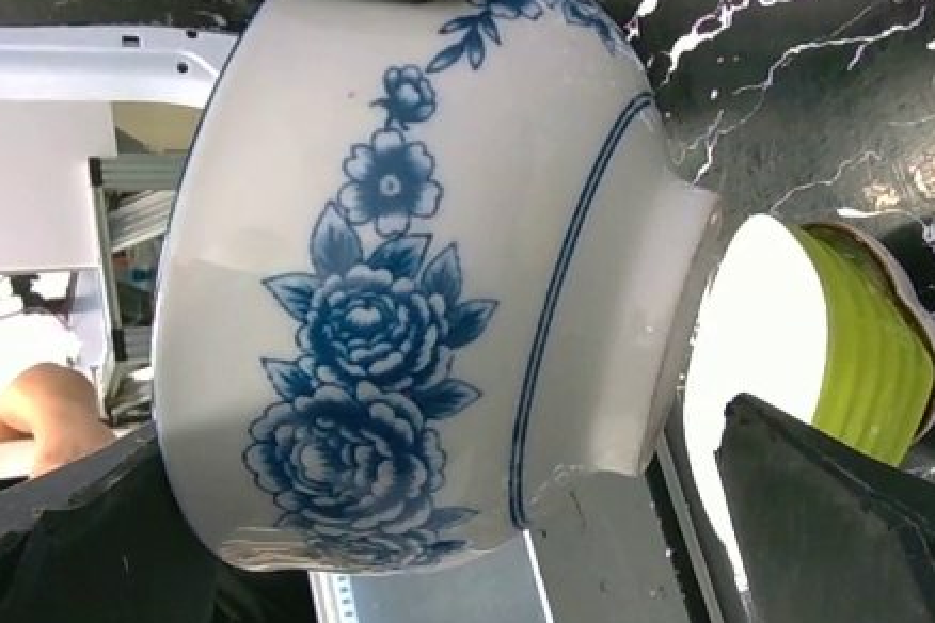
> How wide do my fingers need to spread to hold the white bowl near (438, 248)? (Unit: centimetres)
About 7.4 cm.
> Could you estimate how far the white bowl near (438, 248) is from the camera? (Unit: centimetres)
About 10.0 cm.
